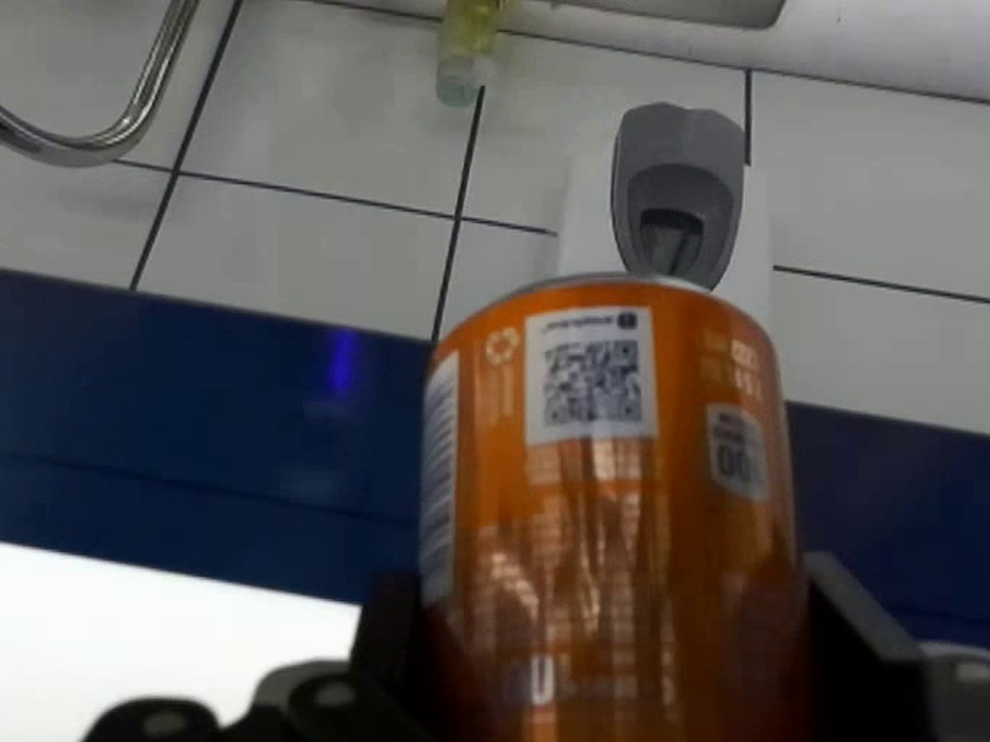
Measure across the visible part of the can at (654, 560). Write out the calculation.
True size ~ 5.2 cm
Edges: (419, 560), (799, 560)
Size in the image = 799 - 419 = 380 px
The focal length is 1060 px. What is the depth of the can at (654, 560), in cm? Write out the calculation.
Depth = focal length * true size / size in the image = 1060 * 5.2 / 380 = 14.5 cm
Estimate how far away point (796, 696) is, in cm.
13.5
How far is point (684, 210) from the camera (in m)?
0.630
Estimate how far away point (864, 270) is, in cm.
74.2
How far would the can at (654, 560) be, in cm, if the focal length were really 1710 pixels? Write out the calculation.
Depth = focal length * true size / size in the image = 1710 * 5.2 / 380 = 23.4 cm
